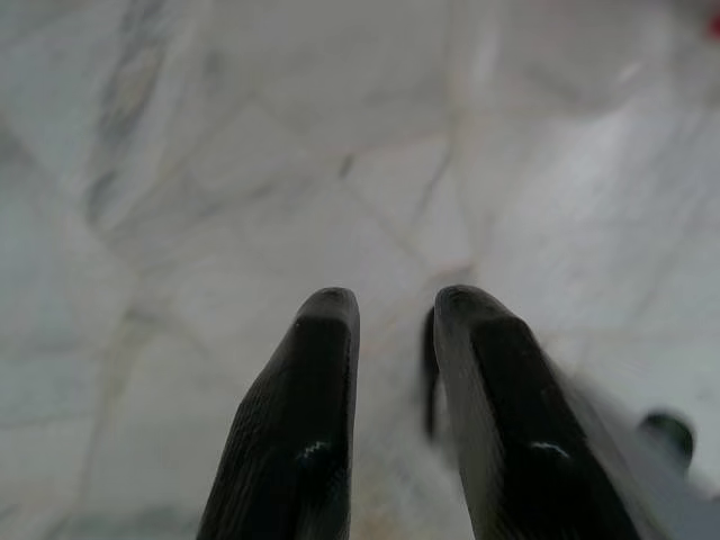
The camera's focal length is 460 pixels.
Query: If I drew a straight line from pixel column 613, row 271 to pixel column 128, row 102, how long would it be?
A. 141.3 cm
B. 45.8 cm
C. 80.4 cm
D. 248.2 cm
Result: C
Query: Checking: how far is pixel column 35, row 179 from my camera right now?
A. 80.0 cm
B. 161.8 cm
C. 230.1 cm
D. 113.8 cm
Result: A
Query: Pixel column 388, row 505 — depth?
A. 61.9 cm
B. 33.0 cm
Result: A
